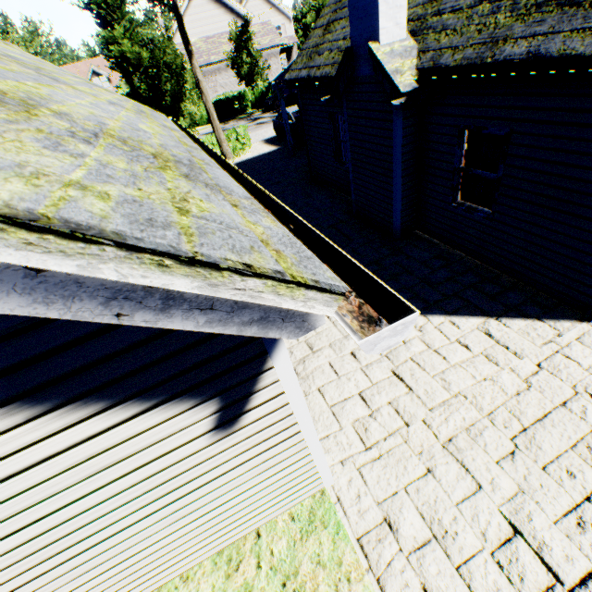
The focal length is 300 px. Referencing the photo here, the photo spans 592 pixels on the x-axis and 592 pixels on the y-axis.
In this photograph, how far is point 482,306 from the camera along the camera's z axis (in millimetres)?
5367

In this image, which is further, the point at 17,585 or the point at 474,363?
the point at 474,363

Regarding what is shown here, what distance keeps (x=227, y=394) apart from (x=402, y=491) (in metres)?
2.78

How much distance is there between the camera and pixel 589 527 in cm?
296

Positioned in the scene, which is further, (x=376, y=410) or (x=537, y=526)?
(x=376, y=410)

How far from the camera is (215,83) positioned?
109ft

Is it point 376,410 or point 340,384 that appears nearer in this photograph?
point 376,410

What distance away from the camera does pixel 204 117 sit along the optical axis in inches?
1220

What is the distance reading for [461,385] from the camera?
4348mm

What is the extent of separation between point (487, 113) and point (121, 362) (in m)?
6.25

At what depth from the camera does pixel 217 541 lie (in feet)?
10.8

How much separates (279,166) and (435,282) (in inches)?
437

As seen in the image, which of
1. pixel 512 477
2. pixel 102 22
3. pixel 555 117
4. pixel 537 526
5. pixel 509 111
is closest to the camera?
pixel 537 526

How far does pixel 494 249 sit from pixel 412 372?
3190mm

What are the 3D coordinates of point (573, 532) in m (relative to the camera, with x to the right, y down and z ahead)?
(2.77, 2.37, 2.96)

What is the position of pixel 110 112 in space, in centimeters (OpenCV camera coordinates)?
(-205, -203, 327)

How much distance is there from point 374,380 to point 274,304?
13.4 feet

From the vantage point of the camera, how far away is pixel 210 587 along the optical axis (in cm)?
323

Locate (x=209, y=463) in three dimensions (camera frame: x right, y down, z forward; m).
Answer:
(-0.72, 1.40, 2.46)

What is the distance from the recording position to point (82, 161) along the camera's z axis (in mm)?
1165

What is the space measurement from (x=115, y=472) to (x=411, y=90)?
6.81 m

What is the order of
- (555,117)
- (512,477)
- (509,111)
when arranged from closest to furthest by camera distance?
(512,477) → (555,117) → (509,111)

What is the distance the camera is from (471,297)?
5.59 meters
